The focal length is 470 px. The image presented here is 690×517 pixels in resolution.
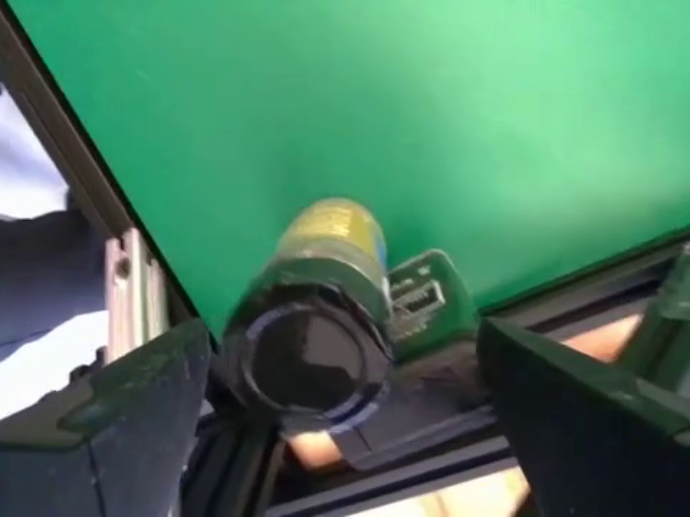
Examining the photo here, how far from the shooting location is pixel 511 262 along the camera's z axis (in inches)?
8.42

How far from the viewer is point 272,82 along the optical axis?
0.650ft

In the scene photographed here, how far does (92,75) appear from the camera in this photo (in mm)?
204

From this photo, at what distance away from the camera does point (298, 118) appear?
20.2 cm

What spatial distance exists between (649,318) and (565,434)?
10.6 centimetres

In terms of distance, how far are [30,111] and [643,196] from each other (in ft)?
0.90

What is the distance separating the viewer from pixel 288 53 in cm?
19.4

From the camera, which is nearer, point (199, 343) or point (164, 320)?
point (199, 343)

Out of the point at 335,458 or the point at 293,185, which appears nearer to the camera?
the point at 293,185

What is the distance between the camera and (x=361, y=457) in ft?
0.51

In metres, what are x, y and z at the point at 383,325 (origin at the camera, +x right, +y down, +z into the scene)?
(0.010, 0.018, 0.125)

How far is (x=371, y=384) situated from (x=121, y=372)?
0.07 meters

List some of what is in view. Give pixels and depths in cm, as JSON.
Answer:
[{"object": "yellow label", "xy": [341, 224], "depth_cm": 16.9}]

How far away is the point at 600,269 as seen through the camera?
207 millimetres

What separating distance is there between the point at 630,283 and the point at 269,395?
0.518 ft

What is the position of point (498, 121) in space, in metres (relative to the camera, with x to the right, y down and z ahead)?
(0.062, -0.056, 0.196)

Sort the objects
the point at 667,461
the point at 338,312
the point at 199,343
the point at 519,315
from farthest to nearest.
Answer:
the point at 519,315, the point at 338,312, the point at 199,343, the point at 667,461

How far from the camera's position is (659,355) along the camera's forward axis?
0.15 meters
